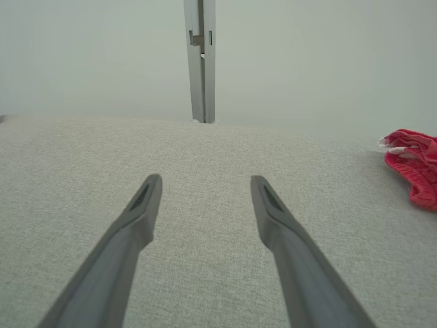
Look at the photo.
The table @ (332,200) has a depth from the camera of 0.254 metres.
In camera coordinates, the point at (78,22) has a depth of 0.629 metres.
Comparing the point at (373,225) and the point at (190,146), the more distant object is the point at (190,146).
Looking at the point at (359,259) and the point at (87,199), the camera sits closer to the point at (359,259).
